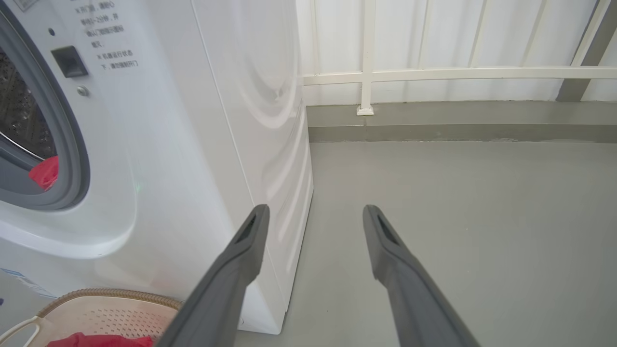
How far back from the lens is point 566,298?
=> Roughly 43.6 centimeters from the viewpoint.
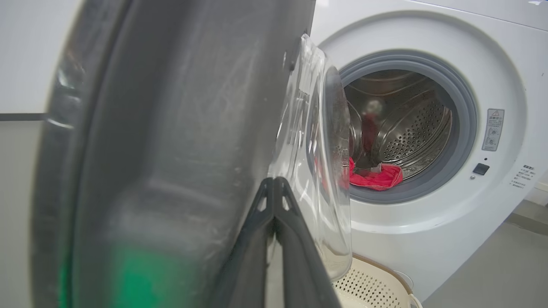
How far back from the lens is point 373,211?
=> Roughly 53.6 centimeters from the viewpoint.
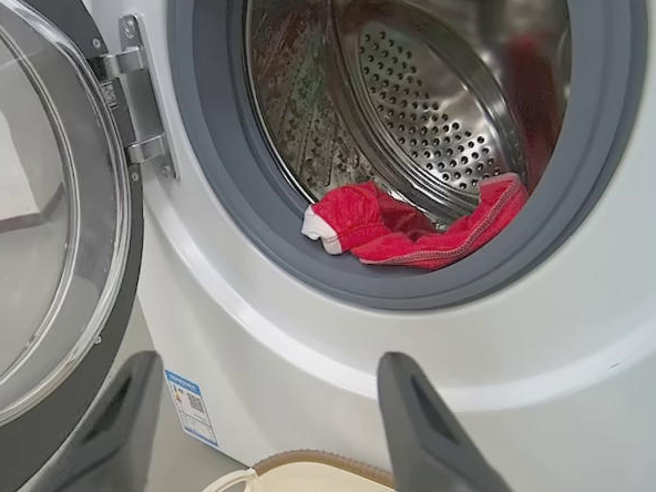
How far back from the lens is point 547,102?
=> Roughly 66.6 centimeters from the viewpoint.
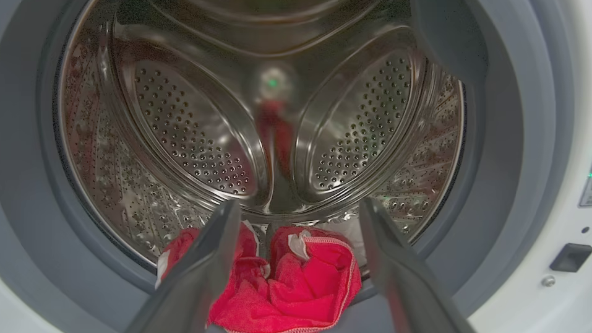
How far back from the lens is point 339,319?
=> Roughly 25.7 centimeters from the viewpoint.
